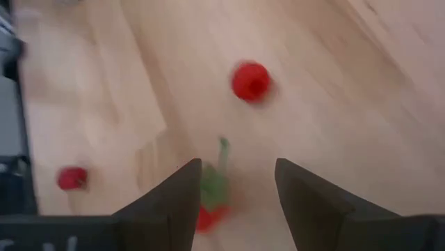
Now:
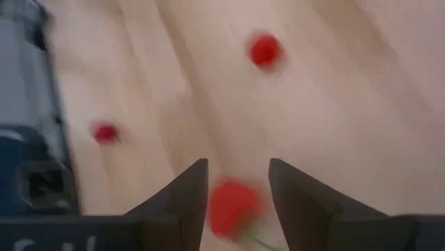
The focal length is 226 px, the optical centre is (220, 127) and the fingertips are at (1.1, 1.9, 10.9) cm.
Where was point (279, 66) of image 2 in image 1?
[268, 99]
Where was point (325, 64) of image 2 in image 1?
[325, 97]
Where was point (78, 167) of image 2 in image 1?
[43, 213]
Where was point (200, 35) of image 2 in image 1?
[180, 66]
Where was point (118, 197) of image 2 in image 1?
out of view
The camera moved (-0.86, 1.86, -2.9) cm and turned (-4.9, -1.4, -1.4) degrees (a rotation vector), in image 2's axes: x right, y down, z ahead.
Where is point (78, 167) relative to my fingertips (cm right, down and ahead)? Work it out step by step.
In image 1: (43, 213)
Lens distortion: small
Corrected for the turn = (43, 213) rotated by (4.9, 1.4, 1.4) degrees = (55, 186)
Parallax in x = 55 - 78 = -23 px
Pixels from centre = 55 - 220 = -165 px
Depth = (focal length · move right - pixels from centre · move ahead) / parallax = (226 · (-0.86) - (-165) · (-2.9)) / (-23) = (-194.36 - 478.5) / (-23) = -672.86 / (-23) = 29.3 cm
Right of the camera ≈ -18.6 cm
Down from the camera ≈ 5.3 cm
Offset = (right, down, depth) - fingertips = (-18.6, 5.3, 29.3) - (1.1, 1.9, 10.9) = (-19.7, 3.4, 18.4) cm
If I closed now, would that point be between the fingertips? no
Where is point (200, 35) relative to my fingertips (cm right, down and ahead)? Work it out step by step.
In image 1: (180, 66)
Lens distortion: small
Corrected for the turn = (180, 66) rotated by (4.9, 1.4, 1.4) degrees = (186, 44)
Parallax in x = 186 - 200 = -14 px
Pixels from centre = 186 - 220 = -34 px
Depth = (focal length · move right - pixels from centre · move ahead) / parallax = (226 · (-0.86) - (-34) · (-2.9)) / (-14) = (-194.36 - 98.6) / (-14) = -292.96 / (-14) = 20.9 cm
Right of the camera = (x - centre x) · depth / focal length = (200 - 220) · 20.9 / 226 = -1.8 cm
Down from the camera = (y - centre y) · depth / focal length = (35 - 127) · 20.9 / 226 = -8.5 cm
Offset = (right, down, depth) - fingertips = (-1.8, -8.5, 20.9) - (1.1, 1.9, 10.9) = (-2.9, -10.4, 10.0) cm
If I closed now, would that point be between the fingertips? no
